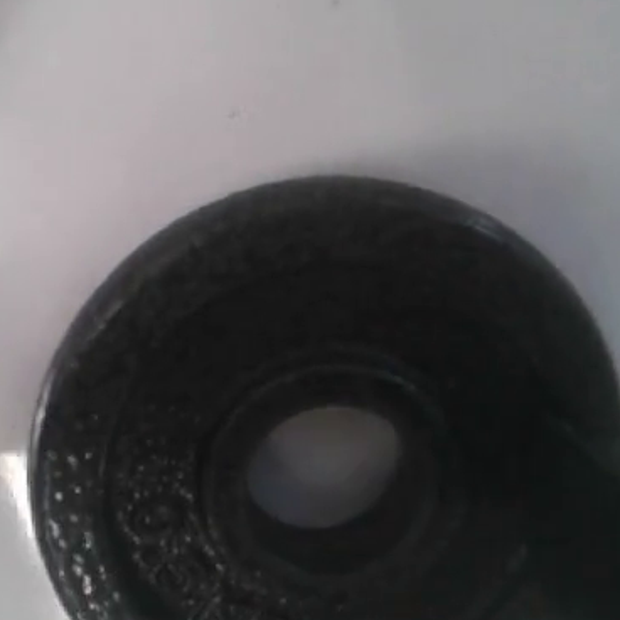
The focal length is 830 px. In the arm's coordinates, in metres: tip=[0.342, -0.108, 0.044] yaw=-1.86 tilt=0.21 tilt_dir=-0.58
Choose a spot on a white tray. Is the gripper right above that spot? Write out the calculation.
White tray: pixel (174, 59)
Spot straight below the gripper: (210, 458)
Error right in the image: about -0.005 m
Error up in the image: about 0.061 m
Image right, in the arm's axes = (cos(yaw), sin(yaw)) = (cos(-1.86), sin(-1.86)) = (-0.285, -0.958)
Image up, in the arm's axes = (-sin(yaw), cos(yaw)) = (0.958, -0.285)
Move = error right * image right + error up * image up = -0.005 * (-0.285, -0.958) + 0.061 * (0.958, -0.285) = (0.060, -0.013) m
Goal = tip + move = (0.342, -0.108) + (0.060, -0.013) = (0.402, -0.121) m
Distance to move = sqrt(0.060^2 + (-0.013)^2) = 0.061 m
Lined up (within 0.02 m)? 0.061 >= 0.02, so no
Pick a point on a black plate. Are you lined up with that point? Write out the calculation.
Black plate: pixel (174, 448)
Spot straight below the gripper: (210, 458)
Error right in the image: about -0.006 m
Error up in the image: about 0.001 m
Image right, in the arm's axes = (cos(yaw), sin(yaw)) = (cos(-1.86), sin(-1.86)) = (-0.285, -0.958)
Image up, in the arm's axes = (-sin(yaw), cos(yaw)) = (0.958, -0.285)
Move = error right * image right + error up * image up = -0.006 * (-0.285, -0.958) + 0.001 * (0.958, -0.285) = (0.003, 0.005) m
Goal = tip + move = (0.342, -0.108) + (0.003, 0.005) = (0.345, -0.103) m
Distance to move = sqrt(0.003^2 + 0.005^2) = 0.006 m
Lined up (within 0.02 m)? 0.006 < 0.02, so yes
